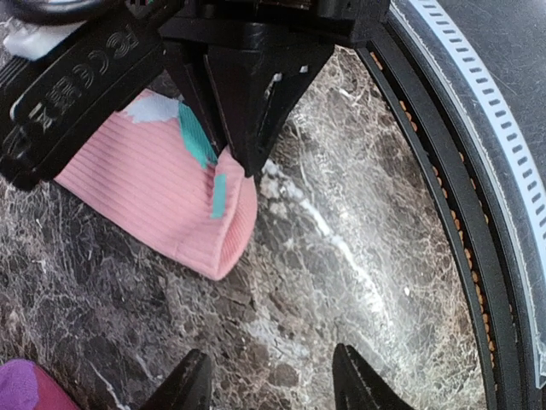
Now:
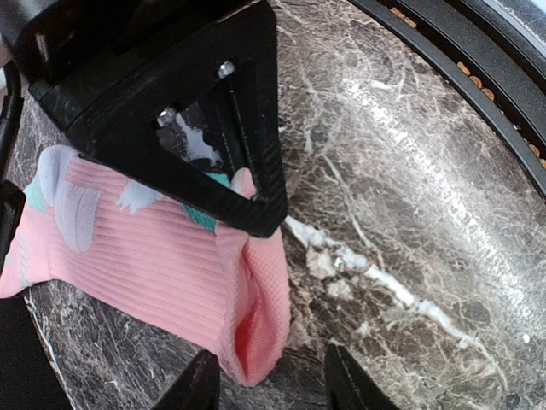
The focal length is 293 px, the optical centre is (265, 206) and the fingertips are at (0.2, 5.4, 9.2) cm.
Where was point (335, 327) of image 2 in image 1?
[268, 237]
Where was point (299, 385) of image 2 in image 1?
[227, 281]
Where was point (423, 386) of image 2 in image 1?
[325, 305]
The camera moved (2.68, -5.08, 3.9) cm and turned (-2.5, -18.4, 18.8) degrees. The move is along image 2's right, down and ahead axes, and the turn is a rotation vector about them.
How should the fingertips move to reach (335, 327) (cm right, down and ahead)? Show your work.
Match in image 1: (268, 237)
Lens distortion: too large to triangulate
Estimated depth ≈ 11.4 cm
Right of the camera ≈ 2.9 cm
Down from the camera ≈ 5.1 cm
From the fingertips = (right, down, depth) - fingertips = (2.9, 5.1, 11.4) - (0.2, 5.4, 9.2) = (2.7, -0.3, 2.2) cm
Would the fingertips close on that exact spot? no
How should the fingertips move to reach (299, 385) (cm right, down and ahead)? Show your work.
Match in image 1: (227, 281)
Lens distortion: too large to triangulate
Estimated depth ≈ 11.6 cm
Right of the camera ≈ 1.6 cm
Down from the camera ≈ 8.2 cm
From the fingertips = (right, down, depth) - fingertips = (1.6, 8.2, 11.6) - (0.2, 5.4, 9.2) = (1.4, 2.8, 2.4) cm
Would the fingertips close on that exact spot? no
